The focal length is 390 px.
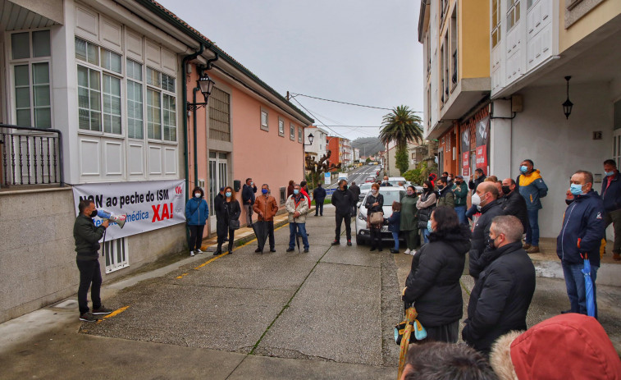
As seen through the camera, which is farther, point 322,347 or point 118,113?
point 118,113

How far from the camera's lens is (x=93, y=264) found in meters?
5.34

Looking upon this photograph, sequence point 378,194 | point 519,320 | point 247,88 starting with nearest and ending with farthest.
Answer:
point 519,320
point 378,194
point 247,88

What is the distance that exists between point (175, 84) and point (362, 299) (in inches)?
281

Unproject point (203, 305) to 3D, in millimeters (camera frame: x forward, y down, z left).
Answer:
(5902, 1744, 1620)

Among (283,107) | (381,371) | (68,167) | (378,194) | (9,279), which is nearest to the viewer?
(381,371)

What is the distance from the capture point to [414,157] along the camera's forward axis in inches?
2470

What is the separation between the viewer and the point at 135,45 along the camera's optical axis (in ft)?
27.5

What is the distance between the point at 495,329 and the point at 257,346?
2711 millimetres

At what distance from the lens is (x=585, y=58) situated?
22.0 ft

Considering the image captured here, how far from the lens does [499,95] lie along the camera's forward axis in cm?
907

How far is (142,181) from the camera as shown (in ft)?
27.4

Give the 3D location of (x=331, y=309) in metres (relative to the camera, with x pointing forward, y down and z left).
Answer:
(5.81, 1.77, -0.30)

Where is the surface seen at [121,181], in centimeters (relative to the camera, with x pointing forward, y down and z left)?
(772, -16, 374)

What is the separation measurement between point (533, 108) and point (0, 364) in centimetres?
1058

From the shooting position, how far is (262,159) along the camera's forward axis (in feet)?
54.4

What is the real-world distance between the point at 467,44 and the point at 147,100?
779 centimetres

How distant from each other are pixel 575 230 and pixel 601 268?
2.75 metres

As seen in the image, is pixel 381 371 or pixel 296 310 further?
pixel 296 310

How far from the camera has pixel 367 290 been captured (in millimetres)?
6738

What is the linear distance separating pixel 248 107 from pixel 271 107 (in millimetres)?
2916

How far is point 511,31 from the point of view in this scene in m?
8.12

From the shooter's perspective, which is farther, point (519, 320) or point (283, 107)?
point (283, 107)
